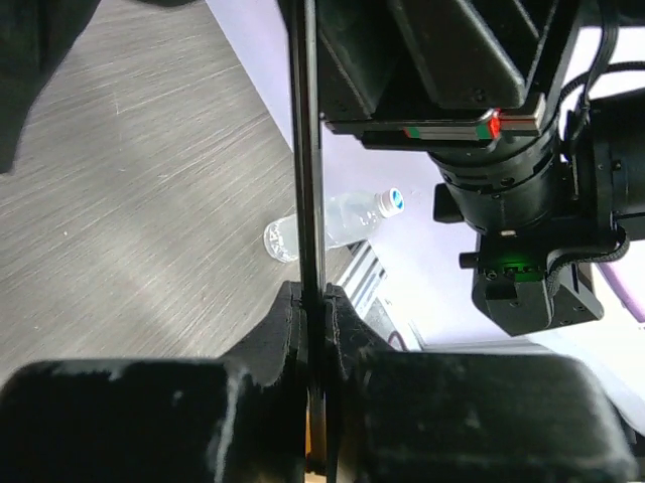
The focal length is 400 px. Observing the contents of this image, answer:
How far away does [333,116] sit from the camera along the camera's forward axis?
14.0 cm

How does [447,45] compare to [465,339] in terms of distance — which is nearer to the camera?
[447,45]

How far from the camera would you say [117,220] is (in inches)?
16.70

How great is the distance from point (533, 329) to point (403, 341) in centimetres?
59.4

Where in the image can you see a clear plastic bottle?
[334,223]

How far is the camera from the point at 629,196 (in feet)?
0.576

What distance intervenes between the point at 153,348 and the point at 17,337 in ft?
0.403

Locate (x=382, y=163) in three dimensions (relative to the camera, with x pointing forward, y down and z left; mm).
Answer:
(661, -134, -99)

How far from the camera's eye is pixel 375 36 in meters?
0.120

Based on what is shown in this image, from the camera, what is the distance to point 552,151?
175 millimetres

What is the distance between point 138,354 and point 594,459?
44.9cm

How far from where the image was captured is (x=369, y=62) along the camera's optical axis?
0.400 ft

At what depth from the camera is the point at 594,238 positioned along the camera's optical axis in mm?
203

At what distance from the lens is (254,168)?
23.44 inches

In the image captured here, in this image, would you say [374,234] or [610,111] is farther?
[374,234]

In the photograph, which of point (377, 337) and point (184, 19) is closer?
point (377, 337)

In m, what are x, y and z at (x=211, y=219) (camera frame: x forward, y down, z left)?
(0.517, -0.031, 0.147)

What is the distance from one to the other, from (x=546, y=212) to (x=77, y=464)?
225 mm
